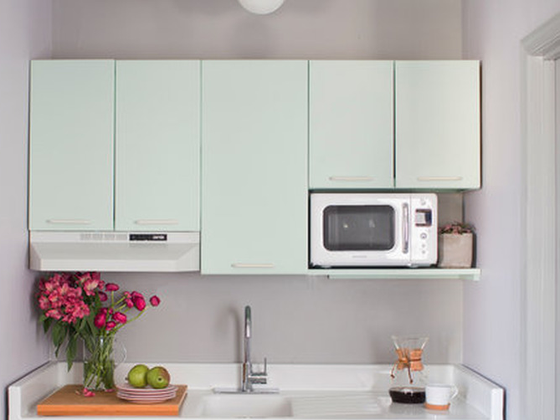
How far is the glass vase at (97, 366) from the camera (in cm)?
318.9
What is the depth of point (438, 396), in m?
3.000
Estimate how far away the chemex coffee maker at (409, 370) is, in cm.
318.2
